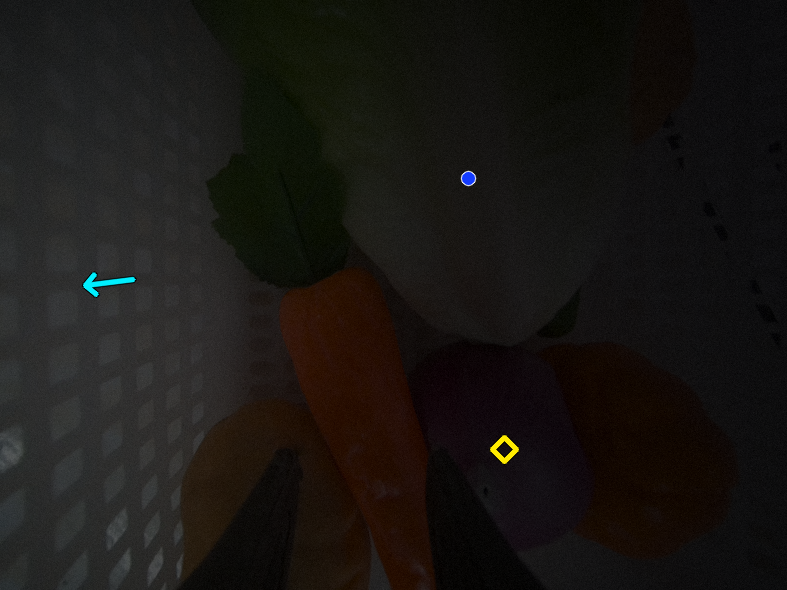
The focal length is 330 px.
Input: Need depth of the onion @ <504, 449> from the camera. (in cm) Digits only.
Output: 11
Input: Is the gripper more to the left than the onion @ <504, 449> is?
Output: Yes.
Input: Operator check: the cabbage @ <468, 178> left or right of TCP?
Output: right
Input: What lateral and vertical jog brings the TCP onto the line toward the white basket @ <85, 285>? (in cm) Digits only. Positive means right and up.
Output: -6, 6
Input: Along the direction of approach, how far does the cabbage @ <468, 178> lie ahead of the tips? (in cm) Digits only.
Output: 2
